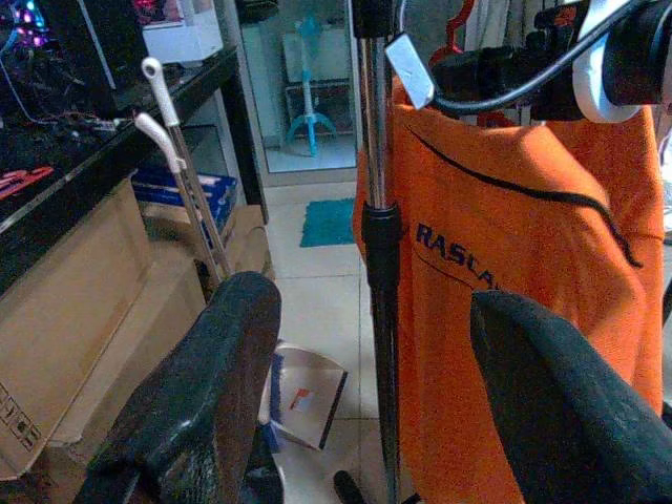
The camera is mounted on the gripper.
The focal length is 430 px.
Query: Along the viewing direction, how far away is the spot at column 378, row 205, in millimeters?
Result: about 349 millimeters
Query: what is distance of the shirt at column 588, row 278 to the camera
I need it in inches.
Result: about 10.3 inches
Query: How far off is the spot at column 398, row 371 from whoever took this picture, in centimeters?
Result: about 48.2 centimeters
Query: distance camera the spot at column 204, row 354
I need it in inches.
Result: about 2.7 inches
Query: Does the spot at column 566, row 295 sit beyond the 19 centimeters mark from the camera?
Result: yes
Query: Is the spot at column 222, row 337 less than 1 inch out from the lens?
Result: no
